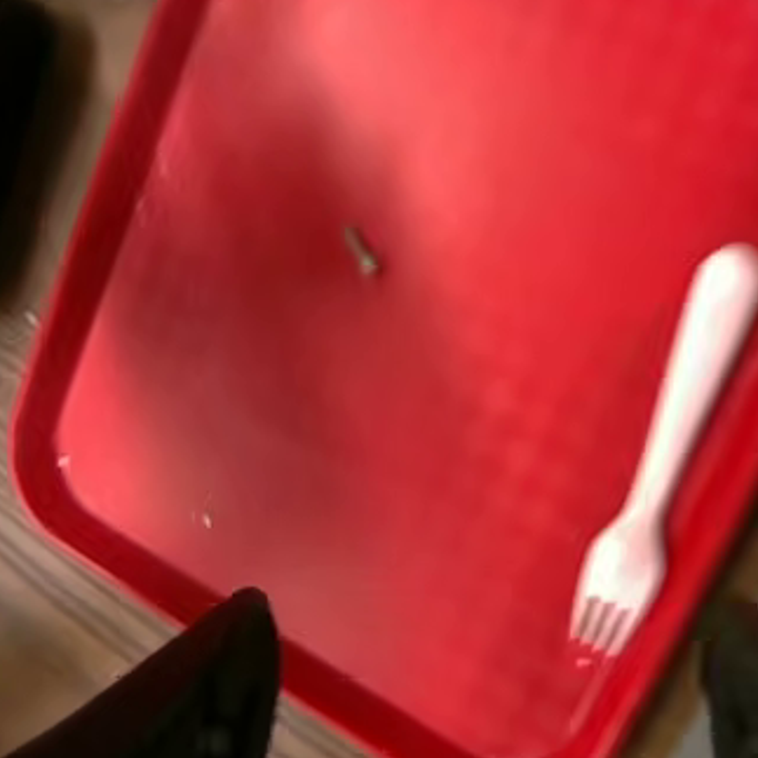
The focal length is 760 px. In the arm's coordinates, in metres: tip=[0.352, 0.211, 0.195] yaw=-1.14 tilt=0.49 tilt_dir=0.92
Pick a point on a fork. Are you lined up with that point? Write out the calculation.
Fork: at (672, 456)
Where the gripper would land: (615, 440)
Gap right in the picture ≈ 0.020 m
Gap up in the picture ≈ -0.004 m
Picture right, in the arm's axes = (cos(yaw), sin(yaw)) = (cos(-1.14), sin(-1.14)) = (0.418, -0.909)
Picture up, in the arm's axes = (-sin(yaw), cos(yaw)) = (0.909, 0.418)
Move = gap right × picture right + gap up × picture up = 0.020 × (0.418, -0.909) + (-0.004) × (0.909, 0.418) = (0.005, -0.020) m
Goal = tip + move = (0.352, 0.211) + (0.005, -0.020) = (0.357, 0.191) m
Length of the move = √(0.005² + (-0.020)²) = 0.021 m
Lined up (within 0.02 m)? 0.021 ≥ 0.02, so no
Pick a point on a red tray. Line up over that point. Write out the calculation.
Red tray: at (334, 491)
Where the gripper would land: (615, 440)
Gap right in the picture ≈ -0.117 m
Gap up in the picture ≈ -0.027 m
Picture right, in the arm's axes = (cos(yaw), sin(yaw)) = (cos(-1.14), sin(-1.14)) = (0.418, -0.909)
Picture up, in the arm's axes = (-sin(yaw), cos(yaw)) = (0.909, 0.418)
Move = gap right × picture right + gap up × picture up = -0.117 × (0.418, -0.909) + (-0.027) × (0.909, 0.418) = (-0.073, 0.095) m
Goal = tip + move = (0.352, 0.211) + (-0.073, 0.095) = (0.279, 0.306) m
Length of the move = √((-0.073)² + 0.095²) = 0.120 m
Lined up already (within 0.02 m)? 0.120 ≥ 0.02, so no
